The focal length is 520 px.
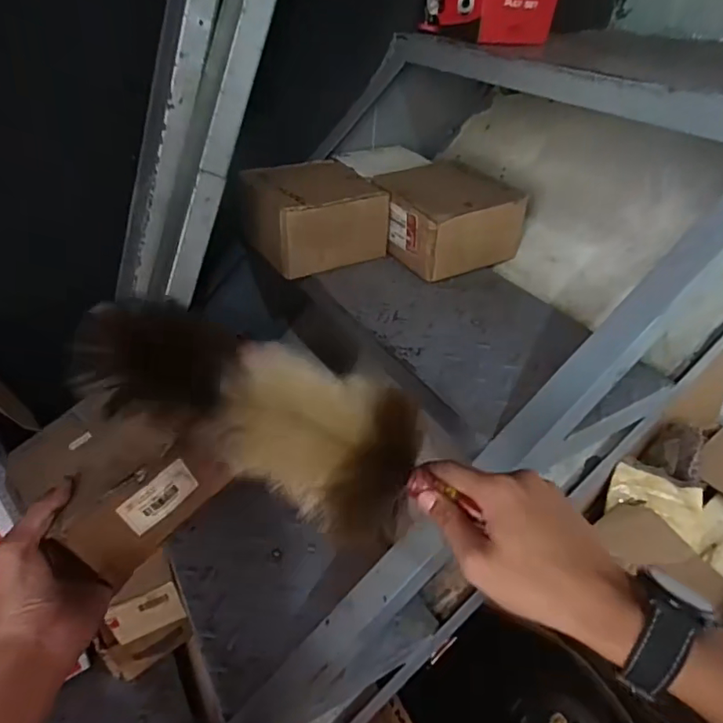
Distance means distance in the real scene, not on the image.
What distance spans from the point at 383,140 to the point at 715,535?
3.070 ft

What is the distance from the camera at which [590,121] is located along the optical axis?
809 mm

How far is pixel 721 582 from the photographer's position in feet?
2.748

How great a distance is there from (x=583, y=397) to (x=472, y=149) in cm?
65.0

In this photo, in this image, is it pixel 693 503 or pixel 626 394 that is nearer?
pixel 626 394

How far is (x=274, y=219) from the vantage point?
68.7 centimetres

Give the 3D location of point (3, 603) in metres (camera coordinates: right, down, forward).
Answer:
(-0.245, 0.165, 0.354)

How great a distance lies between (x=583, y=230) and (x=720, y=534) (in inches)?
24.39

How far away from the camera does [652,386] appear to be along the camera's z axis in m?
0.583

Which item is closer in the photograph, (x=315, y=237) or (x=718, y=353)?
(x=315, y=237)

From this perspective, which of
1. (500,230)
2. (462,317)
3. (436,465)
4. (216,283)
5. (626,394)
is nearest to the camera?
(436,465)

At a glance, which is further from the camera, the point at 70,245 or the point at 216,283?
the point at 70,245

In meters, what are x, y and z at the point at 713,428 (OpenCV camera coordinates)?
(0.778, 0.148, 1.145)

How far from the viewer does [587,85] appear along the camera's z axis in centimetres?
59.5

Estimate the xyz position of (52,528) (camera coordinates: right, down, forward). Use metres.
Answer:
(-0.237, 0.128, 0.397)

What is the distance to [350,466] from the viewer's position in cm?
36.2

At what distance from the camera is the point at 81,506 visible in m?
0.420

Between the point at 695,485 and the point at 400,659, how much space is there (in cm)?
68.9

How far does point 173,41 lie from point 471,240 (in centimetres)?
45.5

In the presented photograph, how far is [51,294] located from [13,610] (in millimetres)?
861

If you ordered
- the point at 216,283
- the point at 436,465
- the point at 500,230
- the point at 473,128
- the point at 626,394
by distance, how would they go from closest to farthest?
the point at 436,465 → the point at 626,394 → the point at 500,230 → the point at 216,283 → the point at 473,128

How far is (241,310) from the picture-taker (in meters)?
0.950

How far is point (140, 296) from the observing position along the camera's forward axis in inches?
28.22
